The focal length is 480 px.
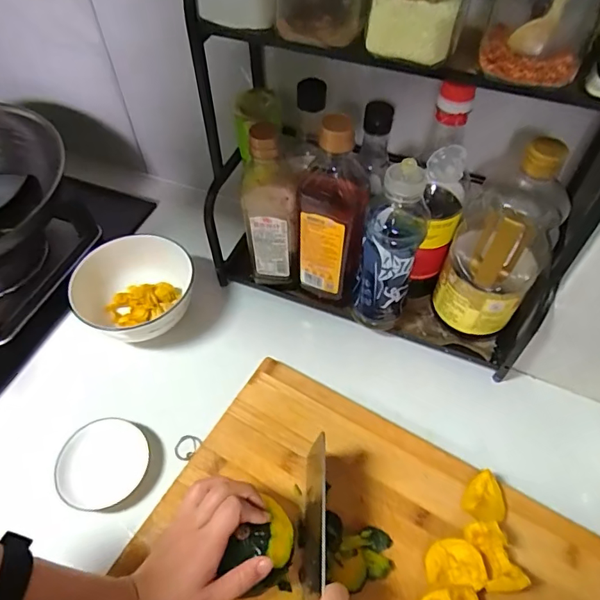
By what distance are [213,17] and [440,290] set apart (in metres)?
0.378

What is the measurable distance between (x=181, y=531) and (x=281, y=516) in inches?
3.73

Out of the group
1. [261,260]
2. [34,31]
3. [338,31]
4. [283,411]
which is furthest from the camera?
[34,31]

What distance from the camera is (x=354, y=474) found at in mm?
514

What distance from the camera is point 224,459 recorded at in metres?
0.518

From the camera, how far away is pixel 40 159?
681 millimetres

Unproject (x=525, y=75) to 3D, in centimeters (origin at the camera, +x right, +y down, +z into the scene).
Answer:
(16.6, -16.4, 34.8)

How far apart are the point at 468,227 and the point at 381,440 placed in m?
0.261

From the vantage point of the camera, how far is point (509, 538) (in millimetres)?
472

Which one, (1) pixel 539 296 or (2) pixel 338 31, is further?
(1) pixel 539 296

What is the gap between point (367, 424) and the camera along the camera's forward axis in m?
0.548

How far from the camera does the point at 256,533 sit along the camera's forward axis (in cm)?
42.5

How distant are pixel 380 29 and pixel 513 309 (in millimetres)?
338

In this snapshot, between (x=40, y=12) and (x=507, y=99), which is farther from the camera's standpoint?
(x=40, y=12)

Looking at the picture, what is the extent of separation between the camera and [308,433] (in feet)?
1.768

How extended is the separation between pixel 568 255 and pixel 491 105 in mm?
194

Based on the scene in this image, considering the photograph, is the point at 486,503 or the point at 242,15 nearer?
the point at 242,15

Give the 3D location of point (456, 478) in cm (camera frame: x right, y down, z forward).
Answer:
(16.7, 19.1, 50.9)

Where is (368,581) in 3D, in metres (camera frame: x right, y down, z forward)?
(0.064, 0.264, 0.446)

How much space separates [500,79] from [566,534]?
432 millimetres

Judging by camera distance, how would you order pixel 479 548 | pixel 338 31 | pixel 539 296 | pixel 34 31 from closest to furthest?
pixel 338 31
pixel 479 548
pixel 539 296
pixel 34 31

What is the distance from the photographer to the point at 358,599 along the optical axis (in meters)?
0.435

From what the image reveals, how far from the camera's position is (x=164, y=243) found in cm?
63.6
